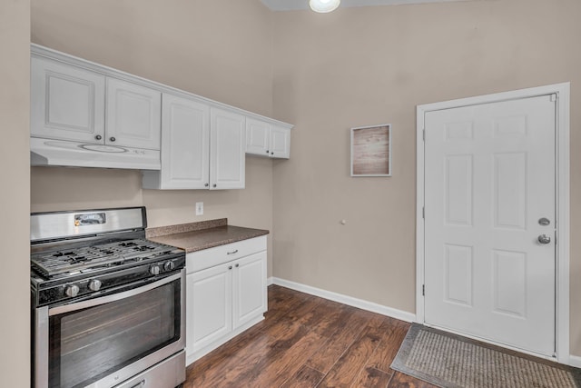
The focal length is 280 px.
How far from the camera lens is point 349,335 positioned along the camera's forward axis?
8.54 ft

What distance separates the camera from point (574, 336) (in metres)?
2.17

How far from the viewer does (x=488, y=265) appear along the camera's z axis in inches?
97.7

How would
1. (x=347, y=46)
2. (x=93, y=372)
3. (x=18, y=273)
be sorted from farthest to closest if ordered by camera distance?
1. (x=347, y=46)
2. (x=93, y=372)
3. (x=18, y=273)

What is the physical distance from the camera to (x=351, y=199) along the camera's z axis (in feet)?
10.5

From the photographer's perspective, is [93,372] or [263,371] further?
[263,371]

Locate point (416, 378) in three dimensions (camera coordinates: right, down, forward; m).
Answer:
(0.90, 1.32, 2.03)

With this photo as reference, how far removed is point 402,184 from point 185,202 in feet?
7.11

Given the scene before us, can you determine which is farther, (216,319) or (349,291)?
(349,291)

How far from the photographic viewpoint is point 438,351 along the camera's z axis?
235 cm

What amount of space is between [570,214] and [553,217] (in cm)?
10

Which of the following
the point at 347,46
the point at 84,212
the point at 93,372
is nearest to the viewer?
the point at 93,372

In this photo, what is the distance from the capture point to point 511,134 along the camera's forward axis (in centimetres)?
235

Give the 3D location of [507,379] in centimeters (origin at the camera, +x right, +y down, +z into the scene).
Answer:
(154, 132, 202)

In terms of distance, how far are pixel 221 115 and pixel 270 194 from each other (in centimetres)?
143

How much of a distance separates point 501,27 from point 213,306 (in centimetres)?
332

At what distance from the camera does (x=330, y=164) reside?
11.0 feet

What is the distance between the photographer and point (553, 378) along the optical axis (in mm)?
2033

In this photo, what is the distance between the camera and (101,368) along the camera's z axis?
1565 millimetres

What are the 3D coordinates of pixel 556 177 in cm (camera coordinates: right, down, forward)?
(205, -13, 219)

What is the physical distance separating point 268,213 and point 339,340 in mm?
1798

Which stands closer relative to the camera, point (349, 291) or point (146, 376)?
point (146, 376)

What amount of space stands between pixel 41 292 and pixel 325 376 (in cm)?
182
